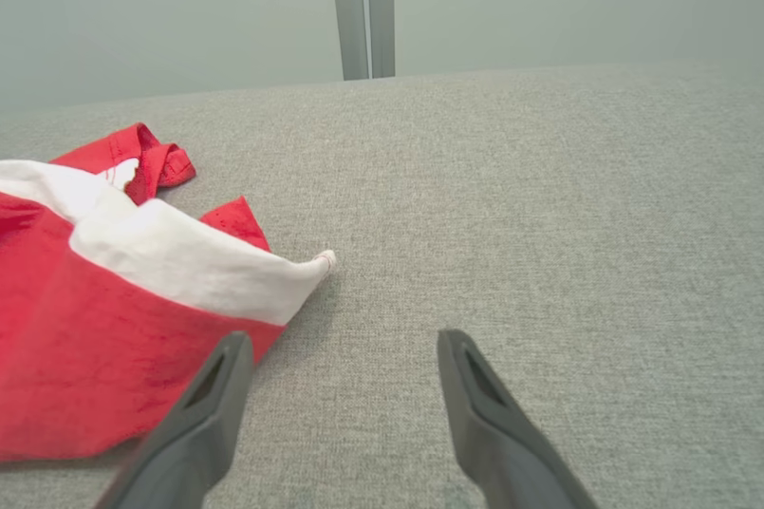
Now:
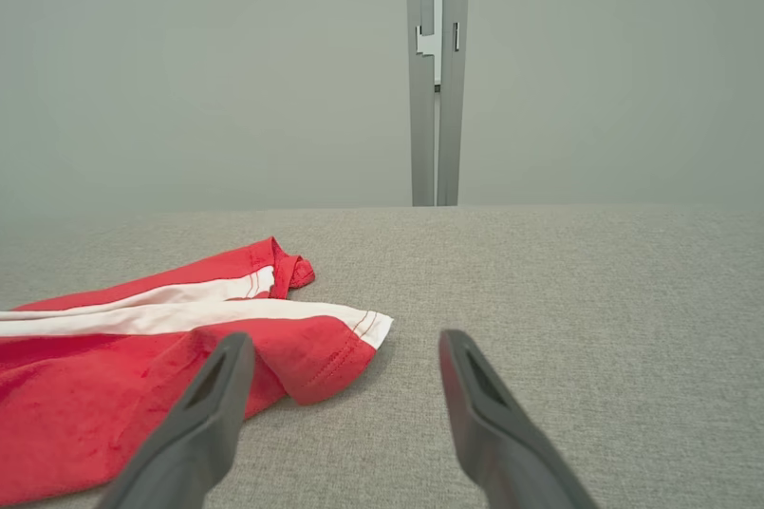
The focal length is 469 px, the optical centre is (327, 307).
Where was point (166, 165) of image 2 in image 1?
[50, 55]
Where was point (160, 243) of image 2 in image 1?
[17, 146]
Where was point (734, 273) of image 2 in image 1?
[704, 135]
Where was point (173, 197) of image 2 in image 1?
[66, 96]
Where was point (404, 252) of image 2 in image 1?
[313, 133]
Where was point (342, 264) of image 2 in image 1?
[233, 153]
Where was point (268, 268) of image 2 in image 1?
[131, 161]
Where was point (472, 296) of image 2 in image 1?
[390, 182]
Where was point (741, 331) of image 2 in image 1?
[714, 205]
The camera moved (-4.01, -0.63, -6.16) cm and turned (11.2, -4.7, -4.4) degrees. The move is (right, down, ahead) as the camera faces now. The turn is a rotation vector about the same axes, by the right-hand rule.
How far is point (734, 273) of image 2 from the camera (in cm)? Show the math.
Same point in image 1: (704, 135)
Lens distortion: too large to triangulate
Depth by eye ≈ 31.3 cm
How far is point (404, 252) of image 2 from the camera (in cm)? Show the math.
Same point in image 1: (313, 133)
Lens distortion: small
With the camera's turn undone = (313, 133) rotated by (-11.2, 4.7, 4.4) degrees = (361, 232)
Disparity in x = 361 − 404 = -43 px
Pixels from centre = 361 − 327 = 34 px
Depth = (focal length × move right − pixels from centre × move ahead) / disparity = (469 × (-4.01) − 34 × (-6.16)) / (-43) = (-1880.69 − (-209.44)) / (-43) = -1671.25 / (-43) = 38.9 cm
